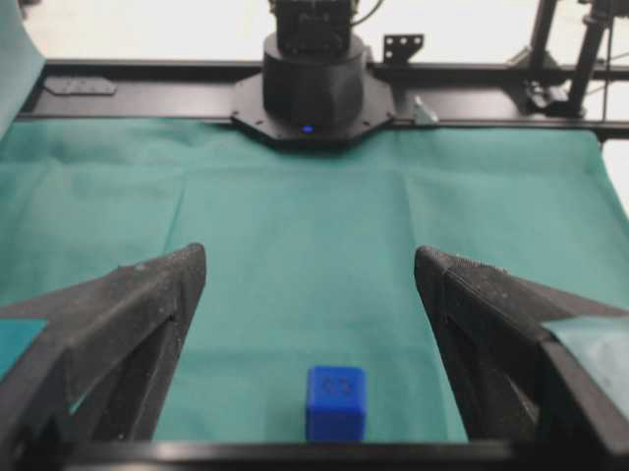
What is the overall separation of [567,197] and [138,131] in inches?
18.70

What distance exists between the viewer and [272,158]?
688 mm

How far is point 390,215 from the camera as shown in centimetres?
61.1

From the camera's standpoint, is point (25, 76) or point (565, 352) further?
point (25, 76)

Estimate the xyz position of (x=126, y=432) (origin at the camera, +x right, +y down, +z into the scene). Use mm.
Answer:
(-35, 39, 122)

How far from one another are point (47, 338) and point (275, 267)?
1.512 feet

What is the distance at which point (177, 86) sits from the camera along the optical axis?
0.830 meters

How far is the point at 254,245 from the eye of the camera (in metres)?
0.576

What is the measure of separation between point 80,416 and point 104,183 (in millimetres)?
588

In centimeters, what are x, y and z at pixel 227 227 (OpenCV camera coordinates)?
(-7.3, -0.5, 59.7)

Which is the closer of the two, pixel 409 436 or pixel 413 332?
pixel 409 436

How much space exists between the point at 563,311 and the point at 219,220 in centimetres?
51.5

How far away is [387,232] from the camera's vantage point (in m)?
0.591

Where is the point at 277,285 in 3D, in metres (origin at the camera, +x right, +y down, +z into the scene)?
(-0.022, 0.045, 0.535)

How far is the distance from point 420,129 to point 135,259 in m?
0.365

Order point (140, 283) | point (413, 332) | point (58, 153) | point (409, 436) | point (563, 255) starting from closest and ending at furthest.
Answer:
1. point (140, 283)
2. point (409, 436)
3. point (413, 332)
4. point (563, 255)
5. point (58, 153)

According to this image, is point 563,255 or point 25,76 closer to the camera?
point 563,255

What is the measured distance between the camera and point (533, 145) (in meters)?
0.703

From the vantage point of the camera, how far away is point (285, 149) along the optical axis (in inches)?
27.59

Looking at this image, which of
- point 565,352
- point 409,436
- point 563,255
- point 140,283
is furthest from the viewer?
point 563,255

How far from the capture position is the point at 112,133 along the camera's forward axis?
716mm

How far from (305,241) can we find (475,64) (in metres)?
0.432

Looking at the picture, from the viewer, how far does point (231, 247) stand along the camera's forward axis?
57.3 centimetres
